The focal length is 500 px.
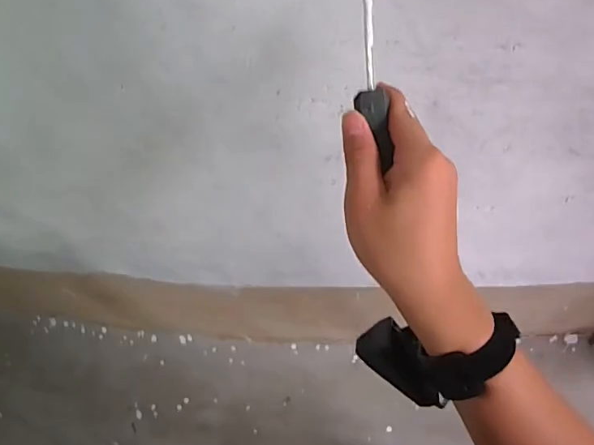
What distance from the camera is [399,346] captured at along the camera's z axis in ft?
1.035

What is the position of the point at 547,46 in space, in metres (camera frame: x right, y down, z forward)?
(0.238, -0.171, 0.416)

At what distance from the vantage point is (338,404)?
4.937 ft

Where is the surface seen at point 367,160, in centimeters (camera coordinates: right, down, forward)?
(4.4, -3.8, 30.6)

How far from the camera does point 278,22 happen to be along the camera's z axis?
0.450 m

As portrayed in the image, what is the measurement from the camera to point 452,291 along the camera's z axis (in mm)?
290

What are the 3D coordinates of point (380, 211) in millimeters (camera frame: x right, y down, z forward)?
(49, -6, 290)

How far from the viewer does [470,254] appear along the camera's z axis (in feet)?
2.780

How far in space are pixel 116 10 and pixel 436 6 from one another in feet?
1.033

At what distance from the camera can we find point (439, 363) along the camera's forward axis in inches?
11.49

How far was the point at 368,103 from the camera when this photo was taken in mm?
315

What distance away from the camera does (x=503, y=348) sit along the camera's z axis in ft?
0.930

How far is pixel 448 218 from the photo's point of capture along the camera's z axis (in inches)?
11.85
